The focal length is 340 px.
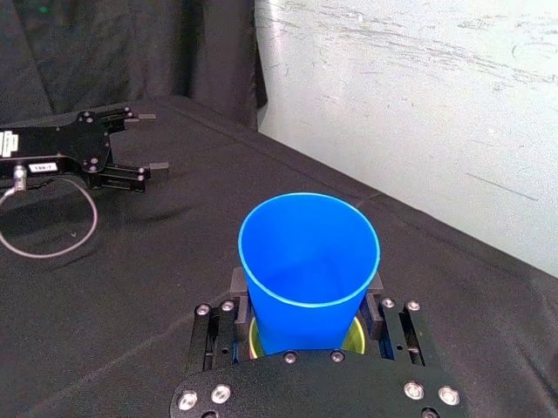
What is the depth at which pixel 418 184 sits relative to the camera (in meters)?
0.75

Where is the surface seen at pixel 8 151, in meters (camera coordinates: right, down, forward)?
(-0.243, -0.056, 0.302)

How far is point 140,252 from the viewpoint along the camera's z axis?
369mm

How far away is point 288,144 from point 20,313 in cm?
82.7

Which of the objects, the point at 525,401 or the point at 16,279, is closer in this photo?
the point at 525,401

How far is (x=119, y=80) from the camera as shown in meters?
0.73

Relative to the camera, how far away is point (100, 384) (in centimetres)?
25.3

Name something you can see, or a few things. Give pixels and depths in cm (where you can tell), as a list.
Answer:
- blue cup (309, 266): 19.7 cm
- yellow-green cup (357, 334)

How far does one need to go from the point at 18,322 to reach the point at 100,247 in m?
0.10

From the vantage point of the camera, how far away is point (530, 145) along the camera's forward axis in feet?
1.83

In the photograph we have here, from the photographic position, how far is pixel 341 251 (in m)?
0.18

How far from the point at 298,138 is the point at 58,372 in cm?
83.0

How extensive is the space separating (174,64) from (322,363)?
2.736 feet

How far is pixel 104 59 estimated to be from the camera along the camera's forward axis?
2.278ft

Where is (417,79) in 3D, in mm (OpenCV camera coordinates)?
(260, -261, 660)

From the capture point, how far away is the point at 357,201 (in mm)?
468

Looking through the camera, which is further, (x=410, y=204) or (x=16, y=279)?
(x=410, y=204)

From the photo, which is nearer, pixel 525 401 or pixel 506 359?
pixel 525 401
